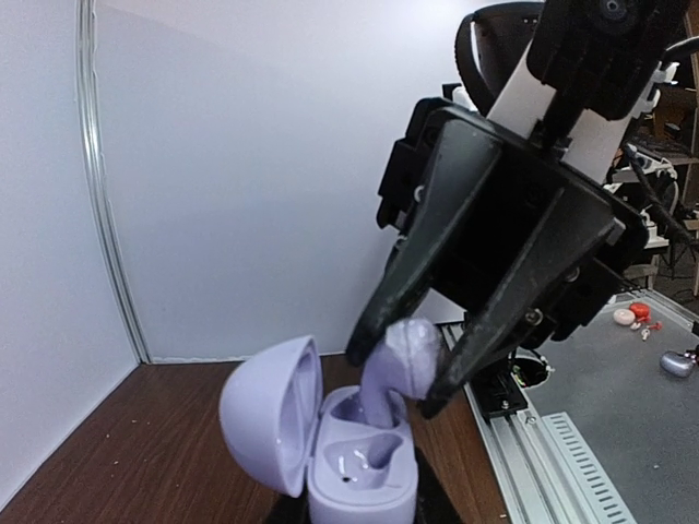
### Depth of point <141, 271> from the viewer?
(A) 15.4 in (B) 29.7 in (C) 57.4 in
(B) 29.7 in

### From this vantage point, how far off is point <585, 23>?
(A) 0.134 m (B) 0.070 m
(B) 0.070 m

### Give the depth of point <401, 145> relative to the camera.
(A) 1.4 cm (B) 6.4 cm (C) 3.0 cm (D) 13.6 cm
(D) 13.6 cm

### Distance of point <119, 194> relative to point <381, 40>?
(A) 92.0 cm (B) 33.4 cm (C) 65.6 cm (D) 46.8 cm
(C) 65.6 cm

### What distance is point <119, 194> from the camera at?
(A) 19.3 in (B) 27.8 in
(B) 27.8 in

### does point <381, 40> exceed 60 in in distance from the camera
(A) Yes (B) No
(B) No

